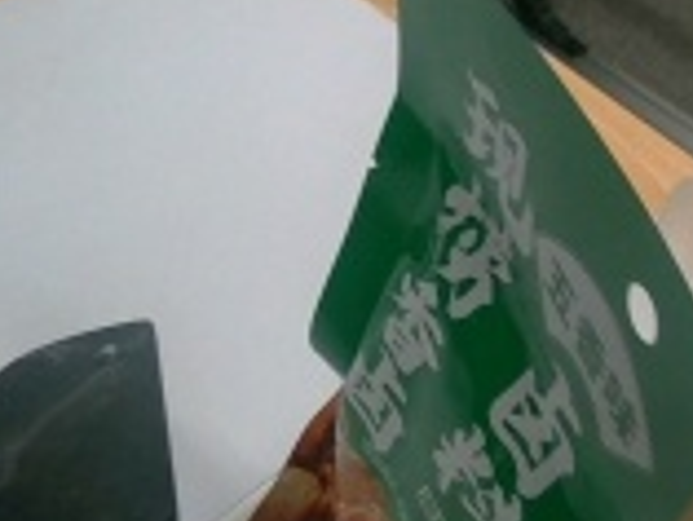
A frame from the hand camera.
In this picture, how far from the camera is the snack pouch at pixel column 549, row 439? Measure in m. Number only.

0.159

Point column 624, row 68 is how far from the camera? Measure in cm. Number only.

141.3

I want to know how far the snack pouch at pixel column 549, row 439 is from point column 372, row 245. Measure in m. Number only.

0.068

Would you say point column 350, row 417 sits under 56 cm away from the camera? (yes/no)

Yes

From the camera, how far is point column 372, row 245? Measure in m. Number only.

0.211

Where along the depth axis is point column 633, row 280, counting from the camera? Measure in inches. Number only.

4.7

